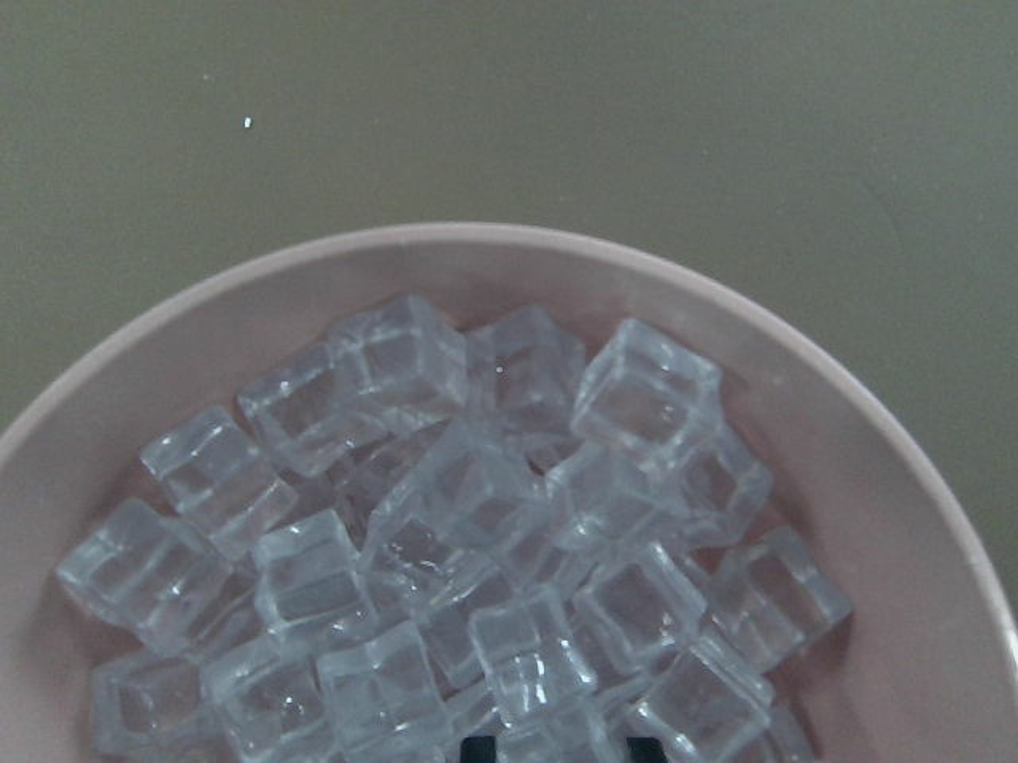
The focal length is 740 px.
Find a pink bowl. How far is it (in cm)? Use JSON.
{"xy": [913, 682], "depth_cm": 15.1}
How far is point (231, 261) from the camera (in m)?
0.225
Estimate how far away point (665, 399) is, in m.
0.153
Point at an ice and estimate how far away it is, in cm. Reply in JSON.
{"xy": [217, 477], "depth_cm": 15.9}
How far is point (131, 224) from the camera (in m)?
0.225
